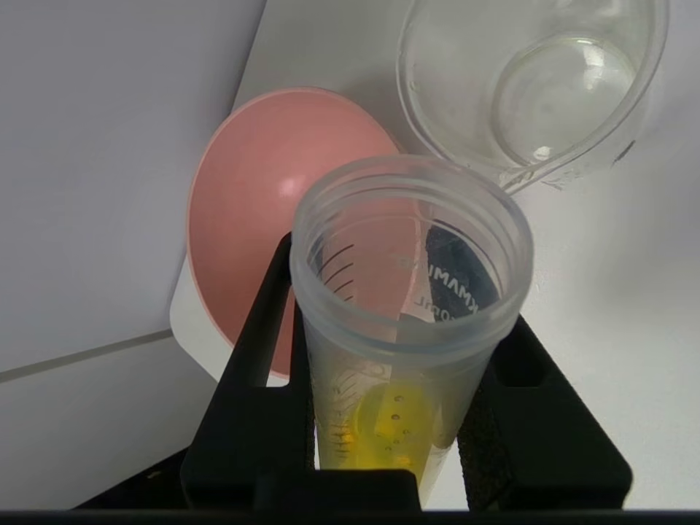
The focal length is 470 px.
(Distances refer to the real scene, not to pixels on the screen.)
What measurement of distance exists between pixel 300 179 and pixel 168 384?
1.093 ft

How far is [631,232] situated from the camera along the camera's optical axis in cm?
23.3

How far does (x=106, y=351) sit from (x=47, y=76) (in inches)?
8.84

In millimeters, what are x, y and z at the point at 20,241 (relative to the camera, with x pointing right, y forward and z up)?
(-194, 267, 12)

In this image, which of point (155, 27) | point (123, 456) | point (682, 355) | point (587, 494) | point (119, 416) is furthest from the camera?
point (123, 456)

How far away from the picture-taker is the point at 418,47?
276 mm

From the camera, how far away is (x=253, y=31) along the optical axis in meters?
0.330

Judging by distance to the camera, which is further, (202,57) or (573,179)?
(202,57)

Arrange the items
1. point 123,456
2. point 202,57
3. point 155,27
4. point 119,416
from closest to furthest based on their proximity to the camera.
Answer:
point 155,27 < point 202,57 < point 119,416 < point 123,456

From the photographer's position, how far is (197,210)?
0.911 ft

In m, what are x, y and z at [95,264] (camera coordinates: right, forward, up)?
(-0.178, 0.321, -0.001)

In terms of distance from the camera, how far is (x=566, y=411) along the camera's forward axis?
7.4 cm

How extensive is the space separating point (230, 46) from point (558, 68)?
0.693 feet

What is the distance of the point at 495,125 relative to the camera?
25.6 cm

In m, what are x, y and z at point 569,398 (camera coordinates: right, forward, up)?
(0.035, 0.076, -0.022)

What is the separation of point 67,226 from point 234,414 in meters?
0.272

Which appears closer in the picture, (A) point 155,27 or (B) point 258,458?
(B) point 258,458

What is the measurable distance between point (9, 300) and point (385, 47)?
27.9 centimetres

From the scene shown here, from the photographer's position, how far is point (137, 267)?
1.160 ft

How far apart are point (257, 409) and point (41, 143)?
0.250 meters

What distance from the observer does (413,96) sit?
0.280 metres

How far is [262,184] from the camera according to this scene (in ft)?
0.972

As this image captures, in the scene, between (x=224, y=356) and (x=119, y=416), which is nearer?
(x=224, y=356)
